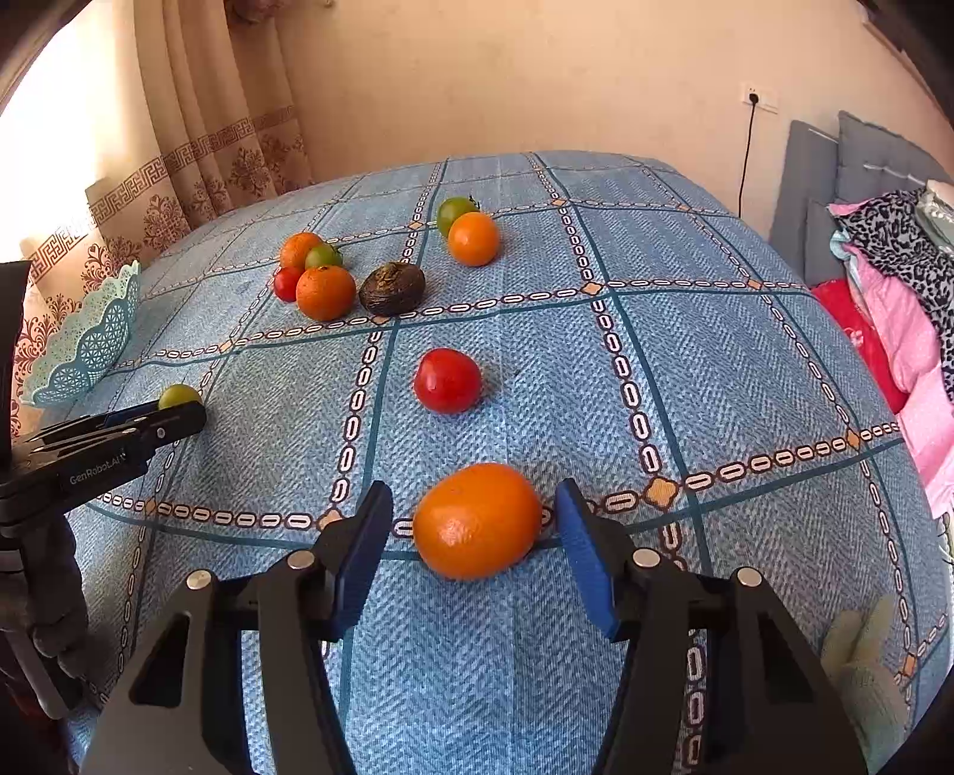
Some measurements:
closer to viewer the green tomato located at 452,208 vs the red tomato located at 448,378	the red tomato
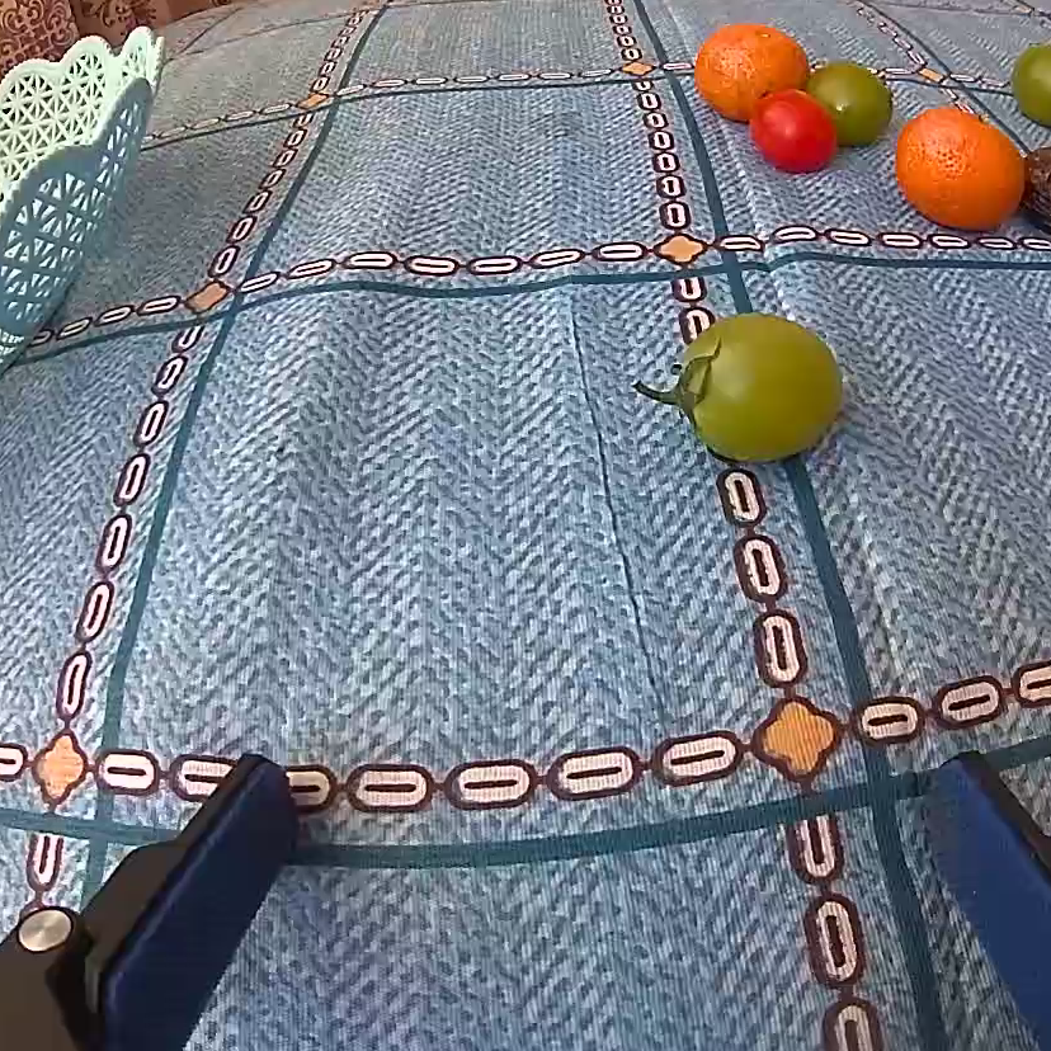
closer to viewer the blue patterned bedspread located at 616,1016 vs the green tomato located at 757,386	the blue patterned bedspread
